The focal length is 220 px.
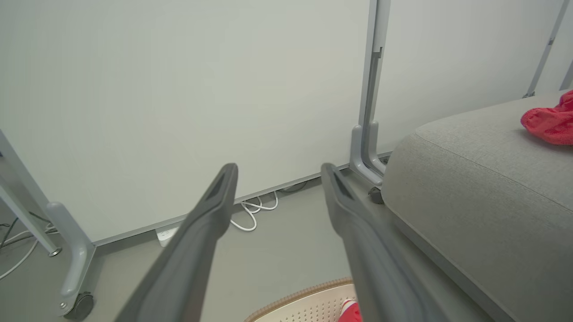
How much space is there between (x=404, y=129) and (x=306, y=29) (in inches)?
24.21

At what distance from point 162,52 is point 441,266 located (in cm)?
82.8

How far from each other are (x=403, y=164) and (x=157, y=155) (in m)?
0.65

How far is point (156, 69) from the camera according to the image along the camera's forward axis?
510 mm

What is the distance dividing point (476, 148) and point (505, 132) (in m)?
0.09

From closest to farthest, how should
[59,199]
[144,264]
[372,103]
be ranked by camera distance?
[59,199]
[144,264]
[372,103]

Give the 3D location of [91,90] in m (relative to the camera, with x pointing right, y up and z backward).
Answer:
(-0.444, 0.144, -0.478)

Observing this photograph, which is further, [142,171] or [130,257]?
[130,257]

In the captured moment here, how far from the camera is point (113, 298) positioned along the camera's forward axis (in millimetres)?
561

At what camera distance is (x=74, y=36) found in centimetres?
42.7

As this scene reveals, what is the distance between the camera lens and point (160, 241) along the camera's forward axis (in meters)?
0.69

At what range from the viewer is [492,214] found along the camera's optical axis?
365 millimetres

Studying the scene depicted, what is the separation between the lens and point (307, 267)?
1.994 ft

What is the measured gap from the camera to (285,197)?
0.87m

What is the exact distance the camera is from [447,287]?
1.717ft

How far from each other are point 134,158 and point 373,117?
80.1cm

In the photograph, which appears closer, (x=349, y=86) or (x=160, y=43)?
(x=160, y=43)

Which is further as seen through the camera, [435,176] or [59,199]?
[59,199]

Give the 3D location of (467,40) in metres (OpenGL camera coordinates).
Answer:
(0.715, 0.452, -0.839)

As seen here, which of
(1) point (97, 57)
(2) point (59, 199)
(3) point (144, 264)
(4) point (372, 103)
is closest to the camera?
(1) point (97, 57)

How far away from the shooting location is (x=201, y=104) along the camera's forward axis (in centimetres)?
58.4

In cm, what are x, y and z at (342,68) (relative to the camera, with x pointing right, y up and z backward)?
(17.6, 27.1, -69.7)

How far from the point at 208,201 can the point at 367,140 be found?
875 millimetres
